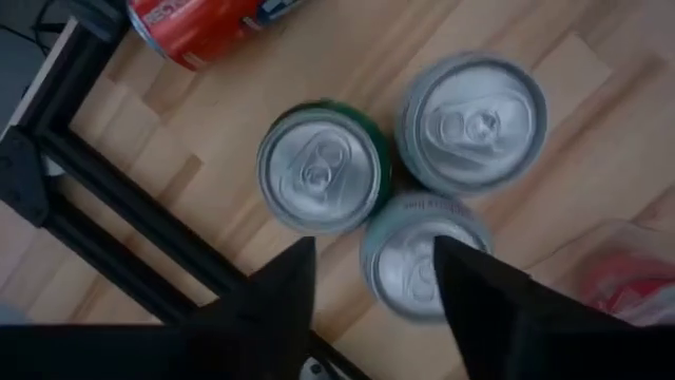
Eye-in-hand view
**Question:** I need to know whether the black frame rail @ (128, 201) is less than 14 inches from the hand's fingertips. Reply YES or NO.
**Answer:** YES

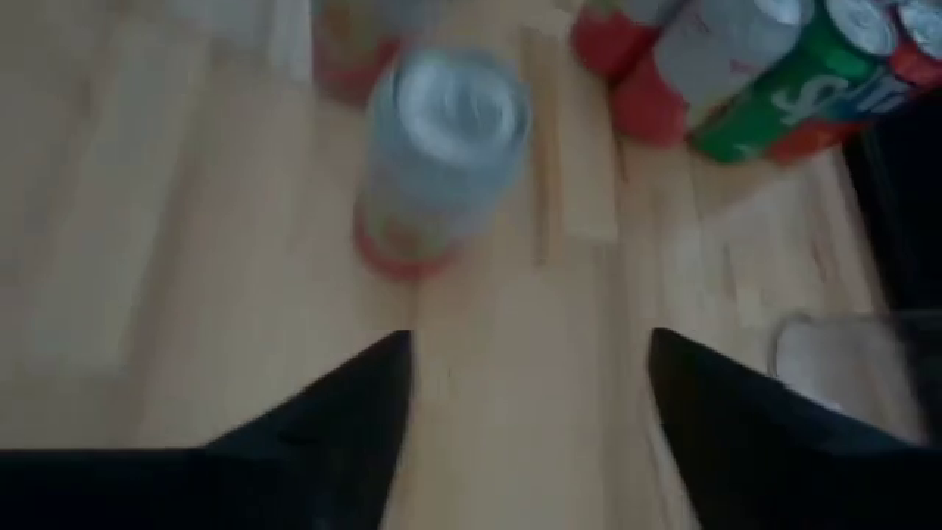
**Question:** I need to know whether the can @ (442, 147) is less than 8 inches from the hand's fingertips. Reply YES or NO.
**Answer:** YES

